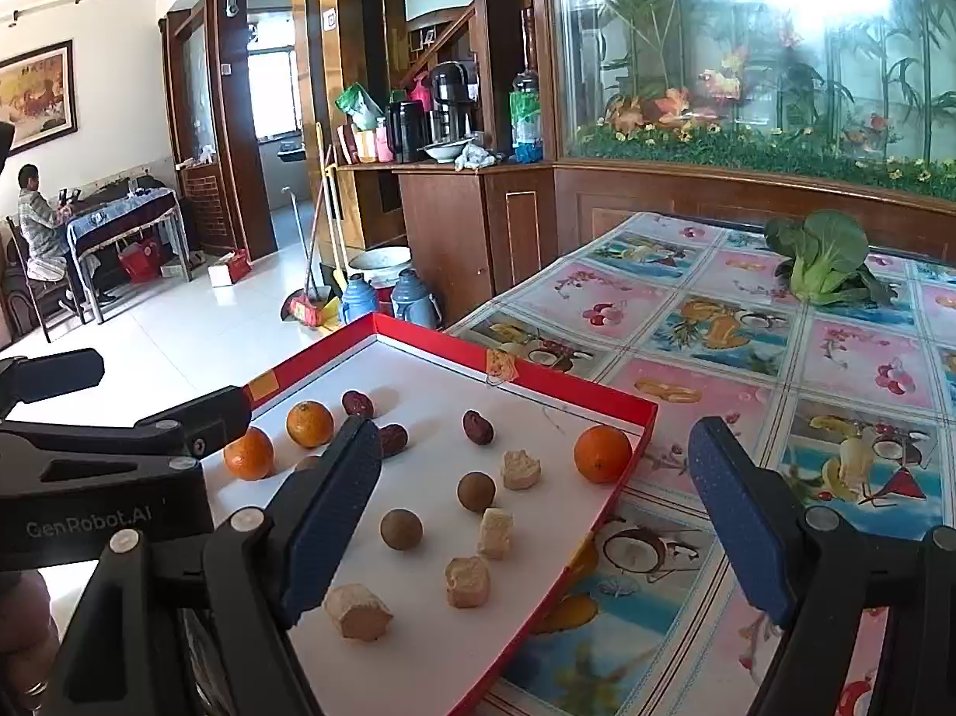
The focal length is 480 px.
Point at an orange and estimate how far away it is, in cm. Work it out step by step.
Location: (602, 449)
Endpoints: (589, 479), (614, 427)
Apparent size = √((614 - 589)² + (479 - 427)²) = 58 px
Real size ≈ 3.4 cm
Depth = focal length × real size / apparent size = 480 × 3.4 / 58 = 28.1 cm
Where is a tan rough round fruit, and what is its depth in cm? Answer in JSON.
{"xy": [477, 488], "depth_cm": 24.4}
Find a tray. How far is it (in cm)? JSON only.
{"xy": [460, 645], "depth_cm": 17.3}
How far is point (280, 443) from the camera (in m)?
0.29
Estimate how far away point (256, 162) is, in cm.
317.3
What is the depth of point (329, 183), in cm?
203.2
